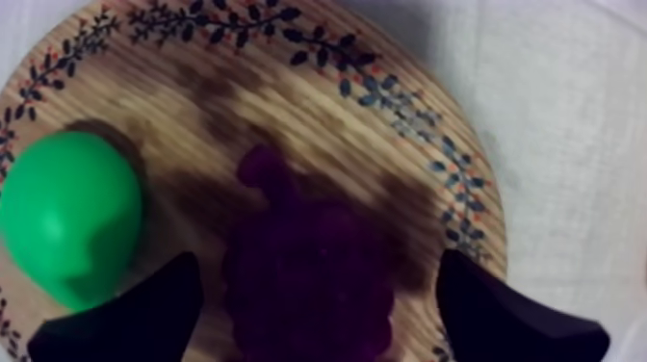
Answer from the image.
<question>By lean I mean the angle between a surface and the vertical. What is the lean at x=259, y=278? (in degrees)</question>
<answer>66°</answer>
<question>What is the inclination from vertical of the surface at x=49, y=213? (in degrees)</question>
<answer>66°</answer>
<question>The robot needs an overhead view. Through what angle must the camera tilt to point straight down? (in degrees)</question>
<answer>10°</answer>
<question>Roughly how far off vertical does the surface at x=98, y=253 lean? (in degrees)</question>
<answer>34°</answer>
